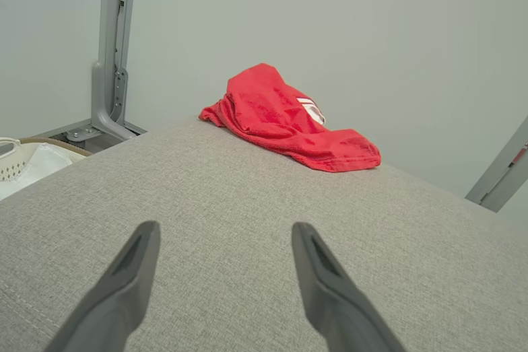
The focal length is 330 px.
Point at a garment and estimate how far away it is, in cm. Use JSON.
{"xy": [271, 115], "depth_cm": 47.3}
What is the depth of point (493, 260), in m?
0.330
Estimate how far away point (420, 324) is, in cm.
24.4
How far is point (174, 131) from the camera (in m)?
0.435
